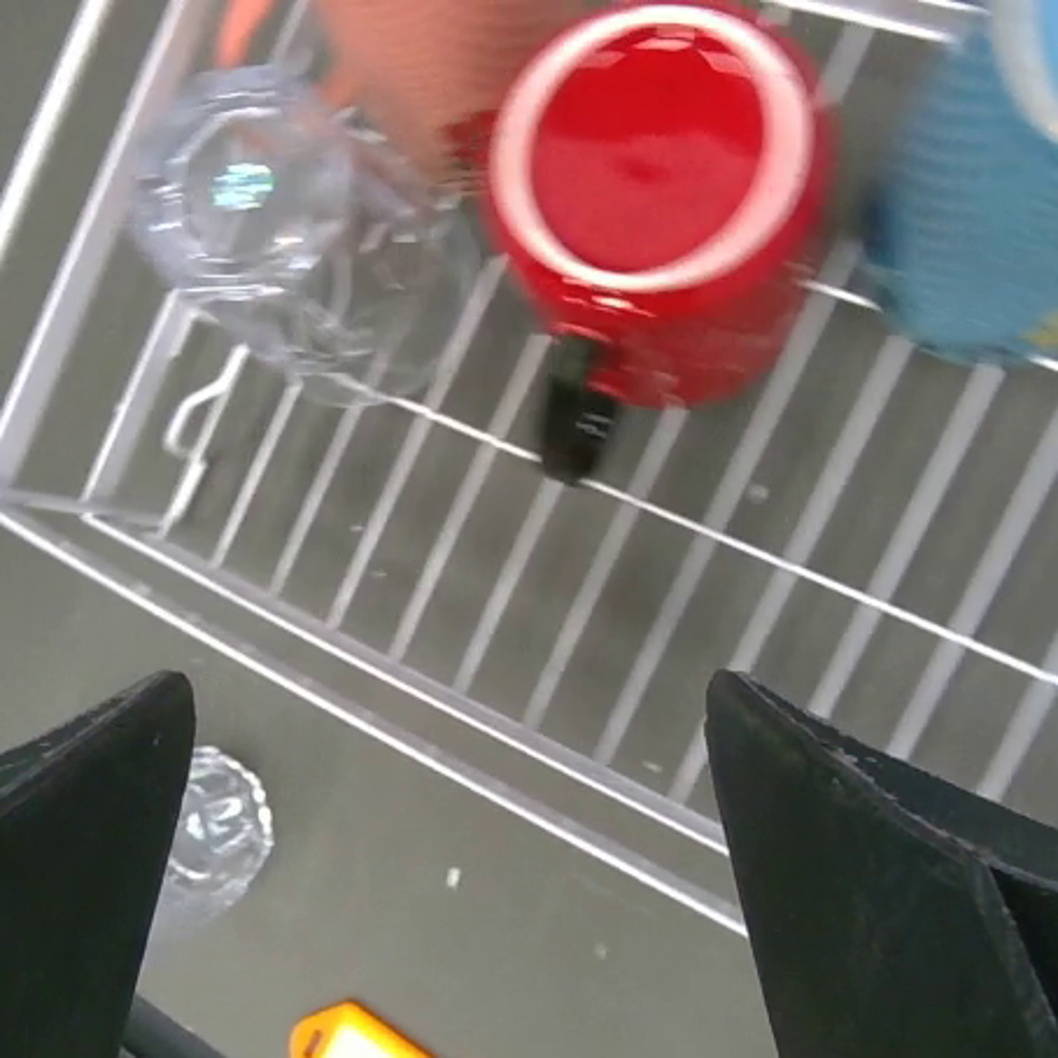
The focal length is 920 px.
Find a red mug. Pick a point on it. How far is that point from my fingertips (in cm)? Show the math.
Where the fingertips would meet: pixel (447, 691), depth ≈ 14.9 cm
Red mug: pixel (660, 140), depth ≈ 21.5 cm
Forward = object depth - fingertip depth = 21.5 - 14.9 = 6.6 cm
Right of the fingertips ≈ 4.9 cm
Down from the fingertips ≈ -12.1 cm
Straight-line distance = √(forward² + right² + down²) = √(6.6² + 4.9² + (-12.1)²) = 14.6 cm
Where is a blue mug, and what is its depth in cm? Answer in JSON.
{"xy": [1047, 192], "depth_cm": 18.6}
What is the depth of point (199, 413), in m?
0.395
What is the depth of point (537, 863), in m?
0.347
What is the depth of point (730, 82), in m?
0.210
